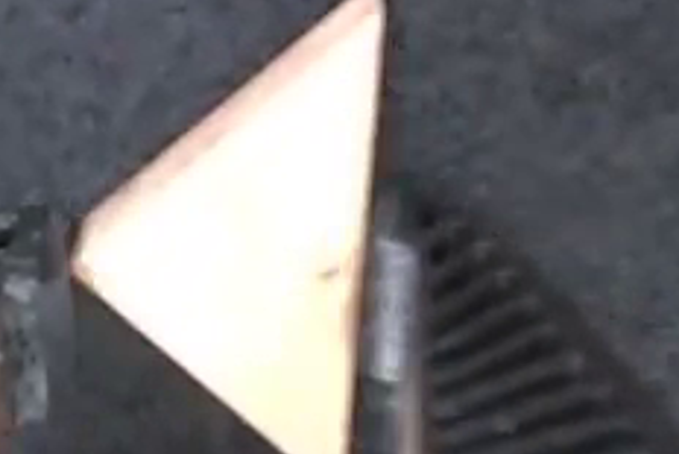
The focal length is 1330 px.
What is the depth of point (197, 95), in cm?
10.9
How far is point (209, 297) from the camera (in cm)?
11.4
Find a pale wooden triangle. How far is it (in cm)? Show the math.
Position in the image: (261, 232)
Edges: (87, 216), (364, 240)
Size in pixels = sqrt((364 - 87)^2 + (240 - 216)^2) = 278 px
True size: about 2.4 cm
Distance = focal length * true size / size in pixels = 1330 * 2.4 / 278 = 11.5 cm
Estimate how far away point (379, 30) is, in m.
0.10
